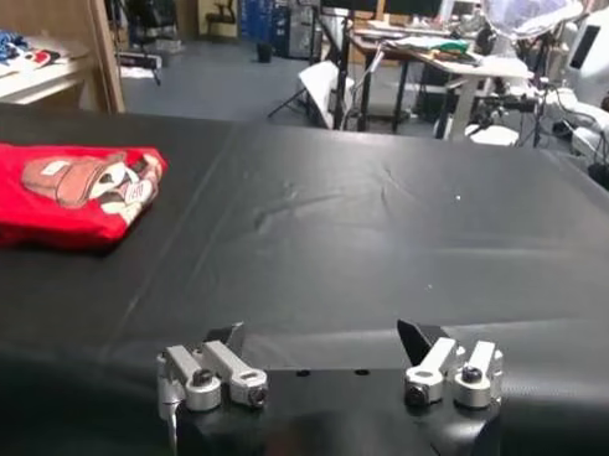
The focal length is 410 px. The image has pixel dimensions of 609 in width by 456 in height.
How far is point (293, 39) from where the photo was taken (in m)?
5.960

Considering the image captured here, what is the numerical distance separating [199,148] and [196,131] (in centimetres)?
7.5

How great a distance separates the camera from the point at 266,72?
505.5cm

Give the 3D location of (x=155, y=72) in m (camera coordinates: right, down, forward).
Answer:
(-1.643, -1.716, 4.510)

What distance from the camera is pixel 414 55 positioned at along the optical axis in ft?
6.015

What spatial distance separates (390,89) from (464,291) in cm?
416.8

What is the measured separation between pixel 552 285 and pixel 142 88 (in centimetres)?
431.6

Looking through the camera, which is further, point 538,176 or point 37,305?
point 538,176

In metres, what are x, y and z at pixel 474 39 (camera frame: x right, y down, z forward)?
(1.126, -1.252, 2.707)

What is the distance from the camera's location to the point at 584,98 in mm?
1684

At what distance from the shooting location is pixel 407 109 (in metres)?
3.838

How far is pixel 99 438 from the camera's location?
27.8cm

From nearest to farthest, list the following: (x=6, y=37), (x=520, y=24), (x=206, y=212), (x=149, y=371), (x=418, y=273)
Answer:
(x=149, y=371)
(x=418, y=273)
(x=206, y=212)
(x=6, y=37)
(x=520, y=24)

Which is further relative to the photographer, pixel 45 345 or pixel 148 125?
pixel 148 125

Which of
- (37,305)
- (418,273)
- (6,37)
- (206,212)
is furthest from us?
(6,37)

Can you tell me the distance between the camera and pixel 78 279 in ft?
1.190

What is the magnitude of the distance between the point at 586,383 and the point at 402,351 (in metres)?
0.138

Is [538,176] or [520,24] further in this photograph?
[520,24]

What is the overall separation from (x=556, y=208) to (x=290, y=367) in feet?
1.497

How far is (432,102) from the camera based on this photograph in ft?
12.549

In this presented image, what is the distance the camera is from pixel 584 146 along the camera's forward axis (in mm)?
1706

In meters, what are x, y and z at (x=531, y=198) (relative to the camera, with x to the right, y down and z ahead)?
(0.322, -0.041, 0.578)

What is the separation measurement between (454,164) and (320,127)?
2788 millimetres
